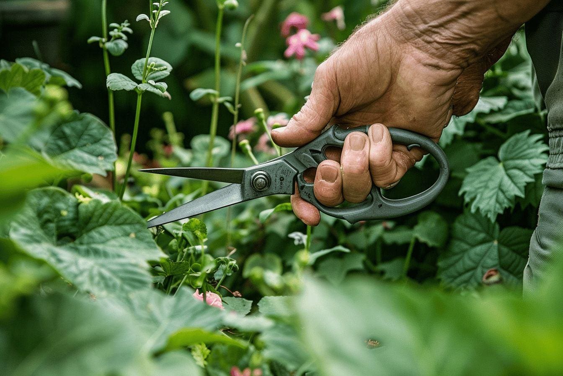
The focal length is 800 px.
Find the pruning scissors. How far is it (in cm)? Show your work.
Position in the image: (293, 172)
Edge pixels: (139, 170), (448, 170)
Span in pixels = 448 - 139 = 309 px
Real span ≈ 21.3 cm
Depth = focal length * real span / span in pixels = 800 * 21.3 / 309 = 55.1 cm
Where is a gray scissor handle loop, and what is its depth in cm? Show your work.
Position in the image: (375, 196)
Edge pixels: (299, 173), (447, 180)
Span in pixels = sqrt((447 - 299)^2 + (180 - 173)^2) = 148 px
Real span ≈ 10.3 cm
Depth = focal length * real span / span in pixels = 800 * 10.3 / 148 = 55.7 cm
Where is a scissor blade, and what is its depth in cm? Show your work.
Position in the image: (202, 173)
Edge pixels: (139, 170), (242, 176)
Span in pixels = sqrt((242 - 139)^2 + (176 - 170)^2) = 103 px
Real span ≈ 7.1 cm
Depth = focal length * real span / span in pixels = 800 * 7.1 / 103 = 55.1 cm
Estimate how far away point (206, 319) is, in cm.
37.2
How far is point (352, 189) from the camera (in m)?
0.559
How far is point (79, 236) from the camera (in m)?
0.429
